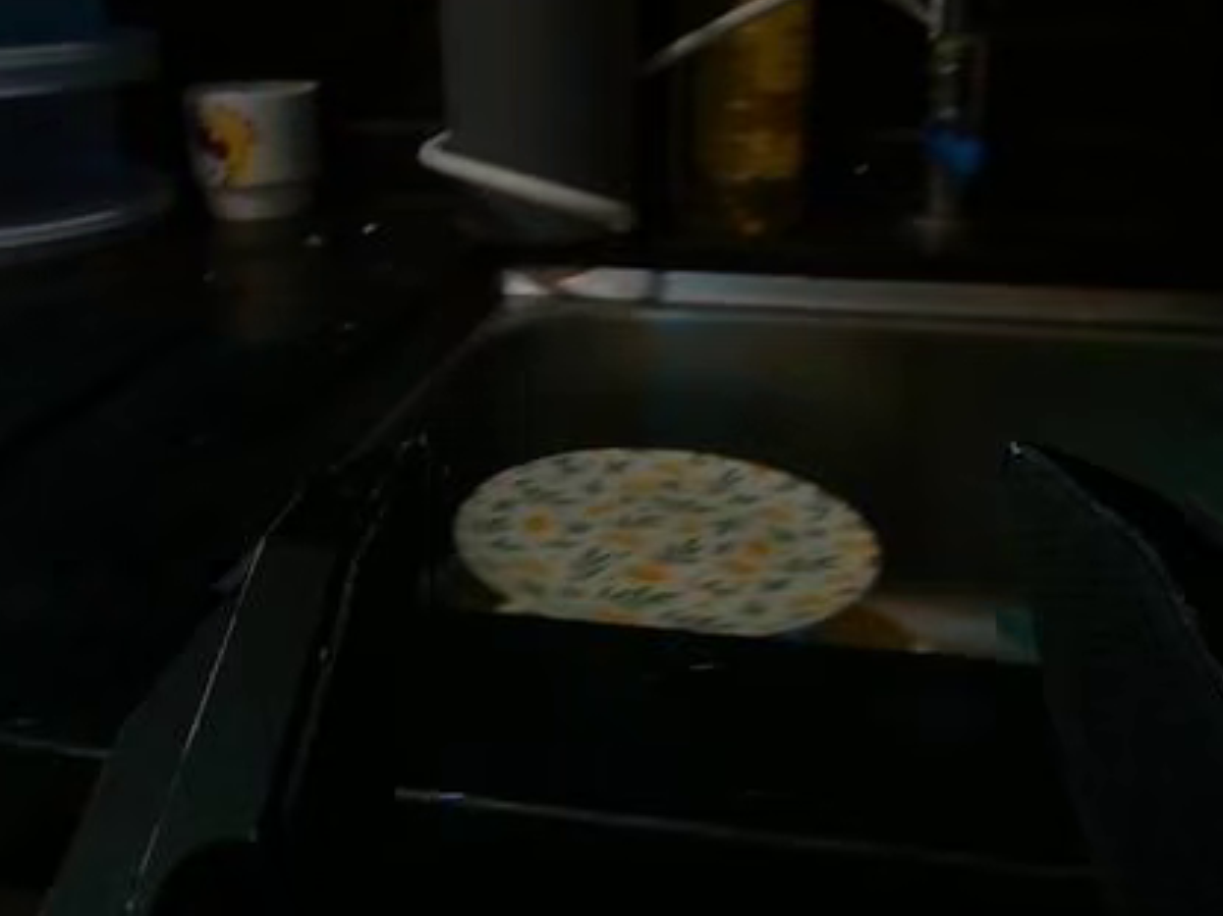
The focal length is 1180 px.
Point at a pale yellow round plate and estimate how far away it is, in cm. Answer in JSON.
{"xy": [699, 543], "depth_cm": 55.3}
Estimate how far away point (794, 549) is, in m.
0.549
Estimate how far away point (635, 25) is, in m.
0.688
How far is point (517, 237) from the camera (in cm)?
69.8
